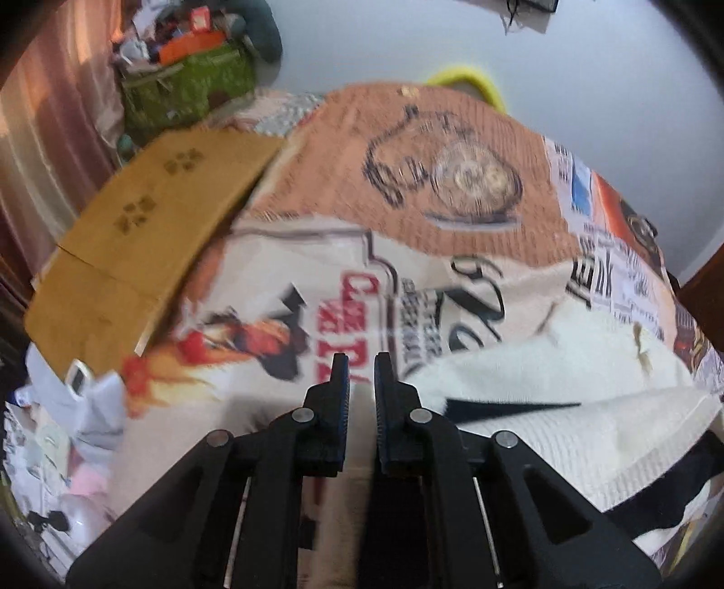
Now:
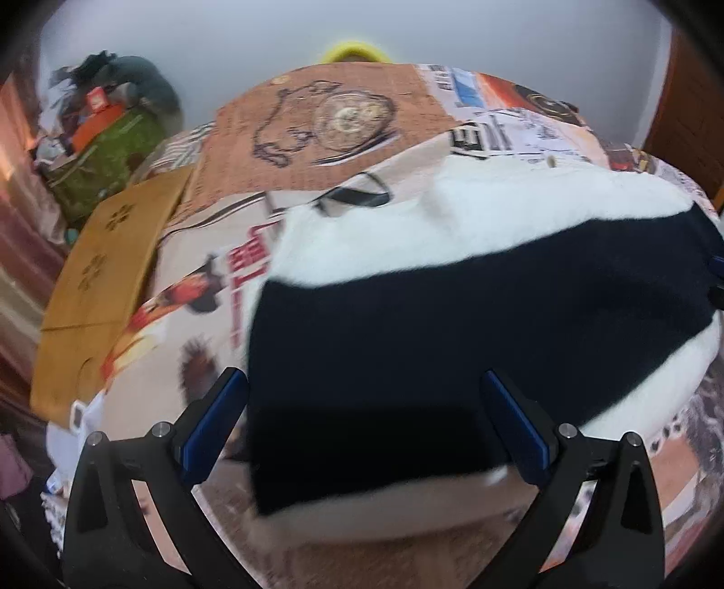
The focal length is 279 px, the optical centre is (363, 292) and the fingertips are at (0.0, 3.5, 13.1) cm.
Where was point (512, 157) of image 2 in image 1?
[609, 309]
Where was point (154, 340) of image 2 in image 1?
[213, 391]
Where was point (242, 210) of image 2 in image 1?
[339, 244]
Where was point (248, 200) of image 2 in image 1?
[349, 234]
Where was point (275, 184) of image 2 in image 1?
[381, 225]
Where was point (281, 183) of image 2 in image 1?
[388, 226]
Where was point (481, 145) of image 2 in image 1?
[590, 284]
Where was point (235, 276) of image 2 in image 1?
[321, 339]
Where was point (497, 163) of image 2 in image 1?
[602, 321]
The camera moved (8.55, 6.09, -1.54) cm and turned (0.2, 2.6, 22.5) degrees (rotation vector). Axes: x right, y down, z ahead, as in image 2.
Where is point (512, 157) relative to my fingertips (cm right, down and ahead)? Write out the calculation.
In image 1: (609, 309)
Lens distortion: too large to triangulate
Depth ≈ 24.3 cm
Right of the camera ≈ 16.0 cm
Down from the camera ≈ -14.5 cm
Offset = (right, down, depth) - fingertips = (16.0, -14.5, 24.3) - (0.0, 3.5, 13.1) = (16.0, -18.0, 11.2) cm
Between the fingers? no
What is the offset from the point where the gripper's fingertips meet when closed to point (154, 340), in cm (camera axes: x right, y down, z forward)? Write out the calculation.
In image 1: (213, 391)
Lens distortion: too large to triangulate
Depth ≈ 16.4 cm
Right of the camera ≈ -15.6 cm
Down from the camera ≈ 3.6 cm
Offset = (right, down, depth) - fingertips = (-15.6, 3.6, 16.4) - (0.0, 3.5, 13.1) = (-15.6, 0.1, 3.3) cm
Between the fingers? no
